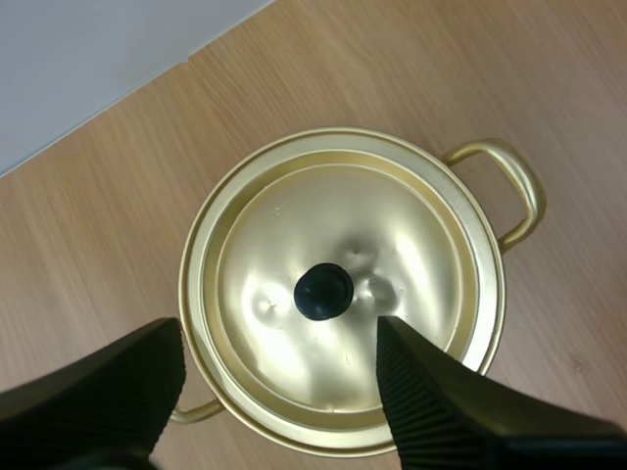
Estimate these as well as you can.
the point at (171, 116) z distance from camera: 0.303 m.
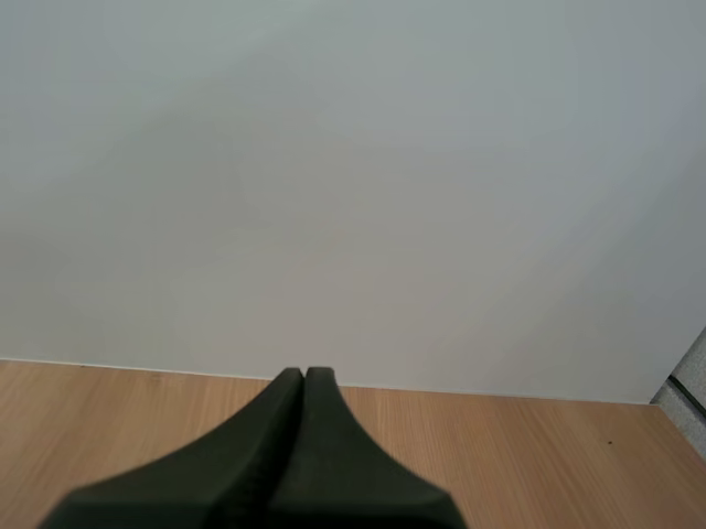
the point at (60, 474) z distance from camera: 0.318 m.
